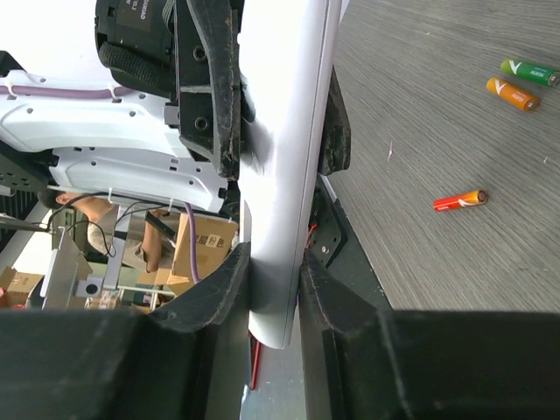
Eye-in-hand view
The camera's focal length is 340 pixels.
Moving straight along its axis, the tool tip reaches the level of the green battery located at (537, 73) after 5in.
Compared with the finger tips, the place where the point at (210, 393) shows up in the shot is lower.
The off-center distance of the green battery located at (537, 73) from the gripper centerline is 7in right.
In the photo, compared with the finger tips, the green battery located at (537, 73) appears higher.
